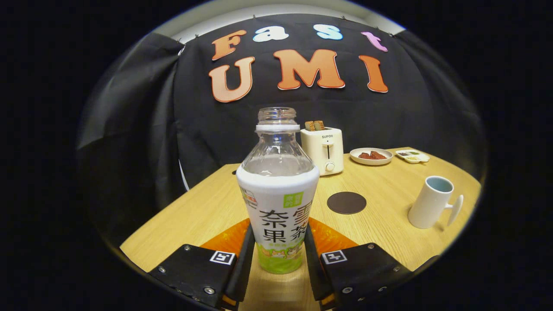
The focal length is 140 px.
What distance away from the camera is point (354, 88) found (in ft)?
1.867

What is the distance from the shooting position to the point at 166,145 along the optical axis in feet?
2.112

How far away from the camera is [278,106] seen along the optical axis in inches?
25.31

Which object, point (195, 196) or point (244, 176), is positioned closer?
point (244, 176)

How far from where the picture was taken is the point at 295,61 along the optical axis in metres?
0.548

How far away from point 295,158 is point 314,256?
0.081 meters

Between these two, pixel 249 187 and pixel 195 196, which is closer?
pixel 249 187

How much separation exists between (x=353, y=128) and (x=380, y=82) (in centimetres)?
40.8

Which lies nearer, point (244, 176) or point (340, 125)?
point (244, 176)

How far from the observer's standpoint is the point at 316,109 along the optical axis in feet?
2.062

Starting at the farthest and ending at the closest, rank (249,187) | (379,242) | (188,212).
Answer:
1. (188,212)
2. (379,242)
3. (249,187)

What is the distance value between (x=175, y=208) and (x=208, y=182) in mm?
195

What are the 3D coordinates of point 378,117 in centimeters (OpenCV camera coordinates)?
(53.5, -27.5, 60.4)

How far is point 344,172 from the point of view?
42.0cm

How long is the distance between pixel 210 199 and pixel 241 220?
6.21 inches

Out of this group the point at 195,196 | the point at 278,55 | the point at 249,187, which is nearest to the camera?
the point at 249,187

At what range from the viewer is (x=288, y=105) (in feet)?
2.085

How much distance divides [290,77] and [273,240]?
73.5 centimetres

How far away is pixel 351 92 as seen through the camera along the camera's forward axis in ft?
1.902

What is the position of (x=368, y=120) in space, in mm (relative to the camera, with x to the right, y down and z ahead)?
(468, -245, 617)

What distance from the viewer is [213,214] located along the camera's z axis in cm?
29.3

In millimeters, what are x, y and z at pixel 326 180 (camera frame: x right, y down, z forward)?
(134, 65, 390)

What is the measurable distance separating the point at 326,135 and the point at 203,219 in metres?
0.416
